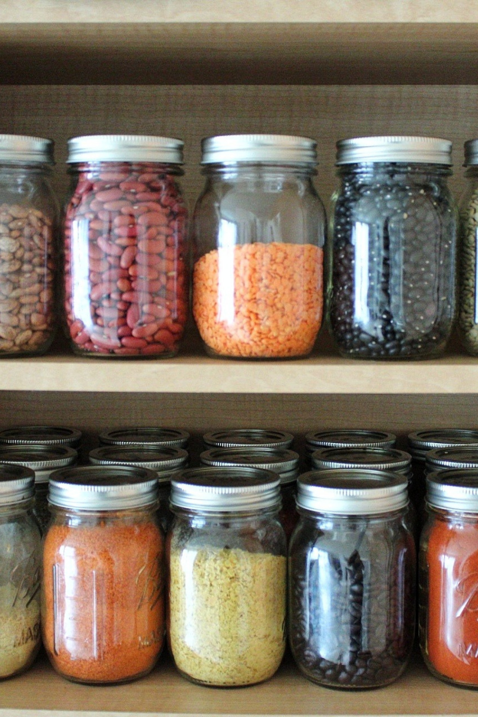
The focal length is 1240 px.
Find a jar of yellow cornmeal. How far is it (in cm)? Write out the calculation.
Location: (227, 574)
Opposite edges: (225, 469), (227, 686)
Size in the image = √((227 - 225)² + (686 - 469)²) = 217 px
Physical size ≈ 13.4 cm
Distance from the camera = focal length · physical size / size in the image = 1240 · 13.4 / 217 = 76.6 cm
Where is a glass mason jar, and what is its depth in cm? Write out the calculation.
Location: (257, 246)
Opposite edges: (257, 356), (259, 135)
Size in the image = √((259 - 257)² + (356 - 135)²) = 221 px
Physical size ≈ 13.7 cm
Distance from the camera = focal length · physical size / size in the image = 1240 · 13.7 / 221 = 76.9 cm
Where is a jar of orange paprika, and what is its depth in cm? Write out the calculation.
Location: (104, 575)
Opposite edges: (102, 465), (102, 682)
Size in the image = 682 - 465 = 217 px
Physical size ≈ 13.4 cm
Distance from the camera = focal length · physical size / size in the image = 1240 · 13.4 / 217 = 76.6 cm
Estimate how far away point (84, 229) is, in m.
0.765
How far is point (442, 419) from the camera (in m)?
0.968
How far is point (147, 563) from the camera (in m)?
0.774
